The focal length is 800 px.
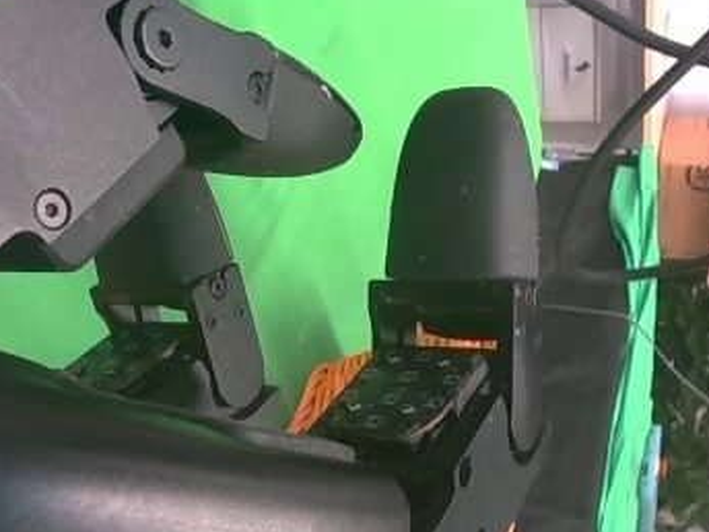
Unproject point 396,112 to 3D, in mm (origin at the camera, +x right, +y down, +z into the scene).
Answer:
(27, -95, 503)

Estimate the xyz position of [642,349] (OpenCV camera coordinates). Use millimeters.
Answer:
(462, 134, 1249)

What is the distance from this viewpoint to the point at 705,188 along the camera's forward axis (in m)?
2.47

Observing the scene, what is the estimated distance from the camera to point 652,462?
1738 mm

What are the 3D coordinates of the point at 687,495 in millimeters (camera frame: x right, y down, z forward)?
(1976, 1366, 4545)

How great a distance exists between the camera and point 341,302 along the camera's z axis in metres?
0.45

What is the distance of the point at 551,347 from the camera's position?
1.12 metres

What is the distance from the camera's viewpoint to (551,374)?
1093 millimetres

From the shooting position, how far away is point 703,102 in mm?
2623

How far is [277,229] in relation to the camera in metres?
0.38

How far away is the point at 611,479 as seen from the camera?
99.8 centimetres

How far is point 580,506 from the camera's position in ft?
3.11

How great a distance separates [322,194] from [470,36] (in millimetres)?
292
